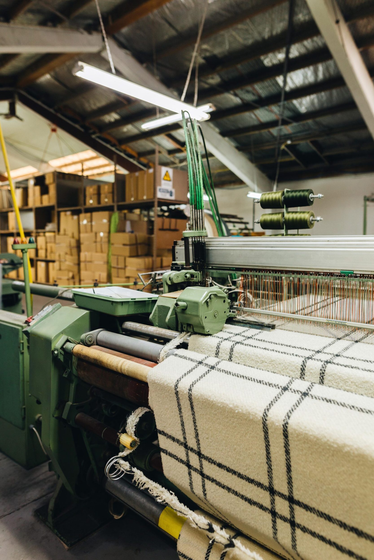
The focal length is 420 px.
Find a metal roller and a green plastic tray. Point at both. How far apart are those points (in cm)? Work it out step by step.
Metal roller: at (114, 383), depth ≈ 166.7 cm
Green plastic tray: at (115, 300), depth ≈ 190.2 cm
Difference across the image ≈ 32.1 cm
Depth difference = 190.2 − 166.7 = 23.5 cm
Straight-line distance = √(difference across the image² + depth difference²) = √(32.1² + 23.5²) = 39.8 cm
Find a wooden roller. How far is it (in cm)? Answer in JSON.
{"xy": [111, 362], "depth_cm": 162.3}
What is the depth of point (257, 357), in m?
1.469
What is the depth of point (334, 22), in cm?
406.4
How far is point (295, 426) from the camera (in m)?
1.079
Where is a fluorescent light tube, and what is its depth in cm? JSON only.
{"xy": [136, 91], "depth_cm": 308.2}
